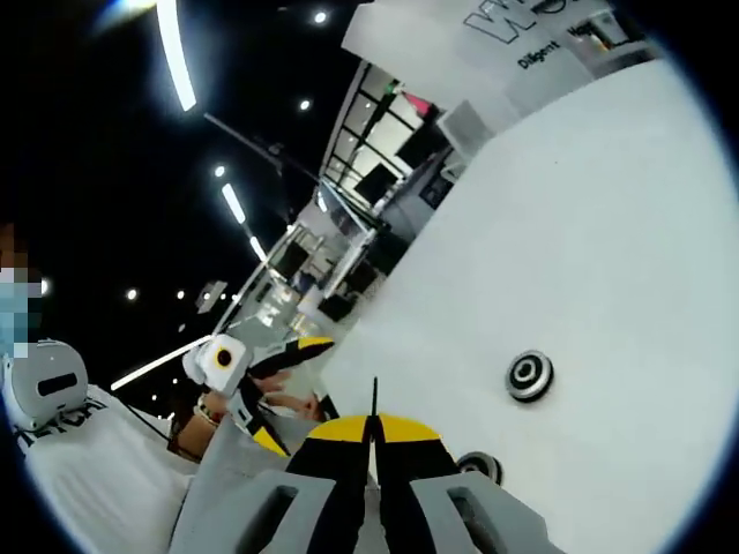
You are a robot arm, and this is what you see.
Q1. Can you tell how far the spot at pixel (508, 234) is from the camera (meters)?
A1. 0.334 m

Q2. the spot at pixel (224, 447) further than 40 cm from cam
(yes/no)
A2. no

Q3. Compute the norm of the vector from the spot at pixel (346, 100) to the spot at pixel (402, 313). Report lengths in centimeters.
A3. 379.6 cm

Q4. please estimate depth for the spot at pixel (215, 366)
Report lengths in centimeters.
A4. 24.8 cm

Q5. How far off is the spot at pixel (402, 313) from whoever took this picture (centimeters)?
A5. 47.1 cm

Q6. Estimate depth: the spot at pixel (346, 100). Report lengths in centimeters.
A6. 280.4 cm

